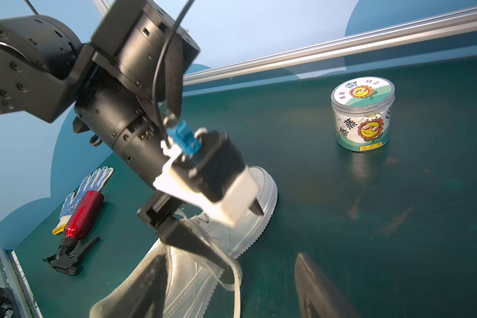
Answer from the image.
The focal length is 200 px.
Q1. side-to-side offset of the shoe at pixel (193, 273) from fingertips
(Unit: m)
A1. Close to 0.038 meters to the left.

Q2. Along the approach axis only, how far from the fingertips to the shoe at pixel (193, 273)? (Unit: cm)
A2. It's 9.3 centimeters.

